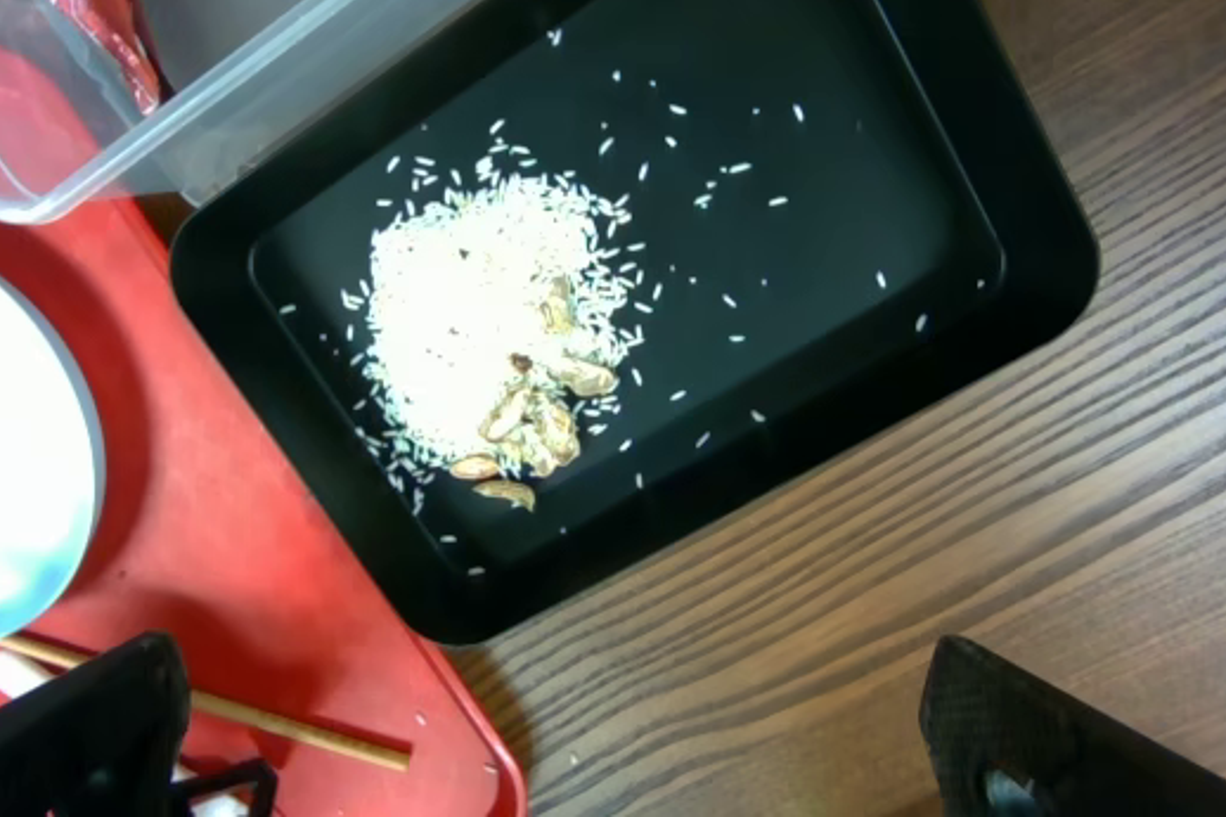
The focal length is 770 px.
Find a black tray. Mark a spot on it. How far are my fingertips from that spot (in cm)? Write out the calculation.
Where the fingertips would meet: pixel (551, 671), depth: about 9.5 cm
Black tray: pixel (917, 169), depth: about 27.3 cm
Ahead = object depth - fingertip depth = 27.3 - 9.5 = 17.8 cm
Right of the fingertips: about 13.0 cm
Down from the fingertips: about -11.3 cm
Distance = sqrt(ahead^2 + right^2 + down^2) = sqrt(17.8^2 + 13.0^2 + (-11.3)^2) = 24.8 cm
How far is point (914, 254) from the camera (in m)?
0.280
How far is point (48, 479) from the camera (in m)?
0.329
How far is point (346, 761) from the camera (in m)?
0.354
